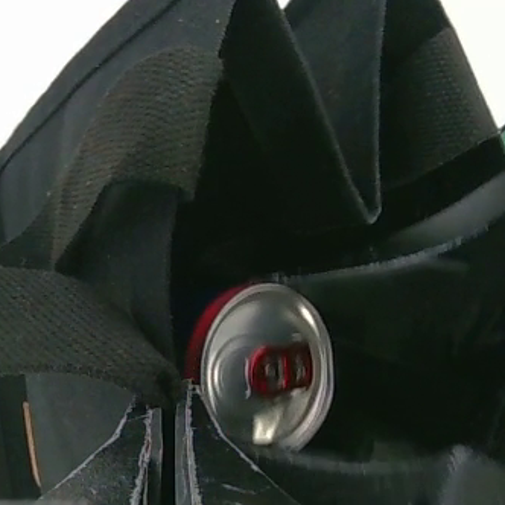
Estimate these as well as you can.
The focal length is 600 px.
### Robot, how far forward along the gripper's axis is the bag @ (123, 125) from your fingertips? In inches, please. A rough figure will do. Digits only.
2

